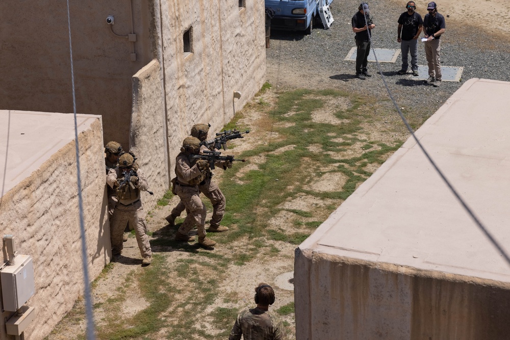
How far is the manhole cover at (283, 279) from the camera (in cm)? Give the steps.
Edge pixels: (273, 281), (293, 281)
Real size: about 25.2 cm
Size in pixels = 293 - 273 = 20 px
Focal length: about 1380 px
Distance = focal length * real size / size in pixels = 1380 * 25.2 / 20 = 1738.8 cm
